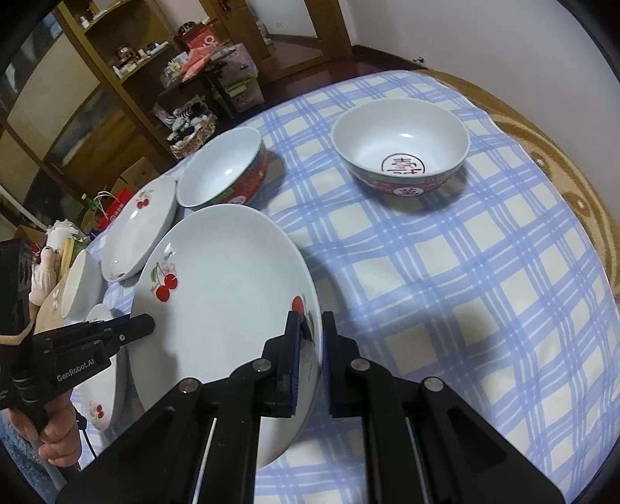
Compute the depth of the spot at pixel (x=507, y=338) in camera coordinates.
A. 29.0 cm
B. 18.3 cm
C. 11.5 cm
C. 11.5 cm
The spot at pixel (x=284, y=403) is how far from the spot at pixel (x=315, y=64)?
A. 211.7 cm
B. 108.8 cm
A. 211.7 cm
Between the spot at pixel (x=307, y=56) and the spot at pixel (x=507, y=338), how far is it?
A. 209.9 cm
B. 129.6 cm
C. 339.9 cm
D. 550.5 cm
A. 209.9 cm
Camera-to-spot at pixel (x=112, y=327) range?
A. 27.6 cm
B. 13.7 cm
B. 13.7 cm
